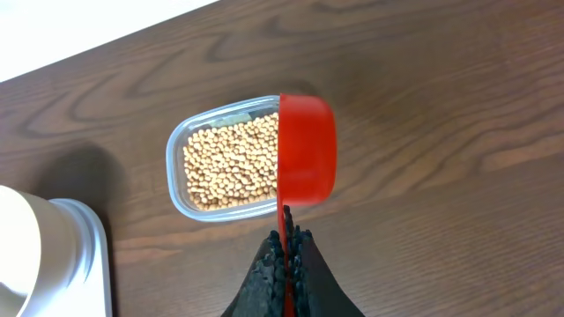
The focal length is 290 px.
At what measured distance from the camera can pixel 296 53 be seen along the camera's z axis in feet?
1.299

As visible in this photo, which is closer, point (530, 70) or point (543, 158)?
point (543, 158)

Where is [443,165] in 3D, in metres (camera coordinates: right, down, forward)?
(0.189, 0.010, 0.328)

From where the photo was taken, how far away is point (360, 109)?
36.1 cm

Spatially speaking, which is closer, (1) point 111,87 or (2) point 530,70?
(2) point 530,70

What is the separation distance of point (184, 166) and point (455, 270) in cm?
31.4

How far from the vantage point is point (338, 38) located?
0.390 m

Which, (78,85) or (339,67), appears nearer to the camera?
(339,67)

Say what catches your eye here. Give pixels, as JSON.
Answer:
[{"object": "clear tub", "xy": [179, 189]}, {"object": "red scoop", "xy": [306, 145]}]

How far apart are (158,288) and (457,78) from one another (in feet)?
1.487

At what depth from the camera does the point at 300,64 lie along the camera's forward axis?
0.391m

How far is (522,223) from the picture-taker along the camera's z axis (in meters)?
0.299

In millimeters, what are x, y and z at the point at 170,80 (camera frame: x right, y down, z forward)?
(-161, -113, 422)

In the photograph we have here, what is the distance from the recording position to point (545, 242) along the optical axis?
0.292m

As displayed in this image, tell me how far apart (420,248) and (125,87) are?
45.8cm

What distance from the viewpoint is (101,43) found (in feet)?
1.506

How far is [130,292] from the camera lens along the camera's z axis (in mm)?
360

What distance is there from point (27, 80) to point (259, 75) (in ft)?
1.319
